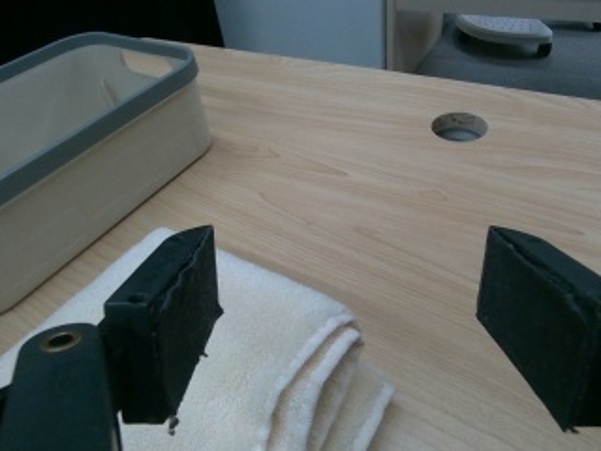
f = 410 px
- In this picture, how far from the camera is the spot at (200, 275)?
(1) 85 millimeters
(2) 176 millimeters
- 1
- At what distance from the camera does the spot at (581, 168) appear?
(1) 556 millimeters
(2) 171 millimeters
(3) 308 millimeters
- 3
- Give me the range from the camera to the spot at (554, 194).
(1) 570 millimeters
(2) 293 millimeters
(3) 150 millimeters
- 2
- Pick the farther one: the spot at (318, 265) or the spot at (508, 341).
(1) the spot at (318, 265)
(2) the spot at (508, 341)
- 1
- Give me the depth of the spot at (282, 429).
(1) 71 millimeters
(2) 107 millimeters
(3) 162 millimeters
- 3
- how far away is the spot at (545, 98) from the camera in this shot
(1) 383 millimeters
(2) 691 millimeters
- 1
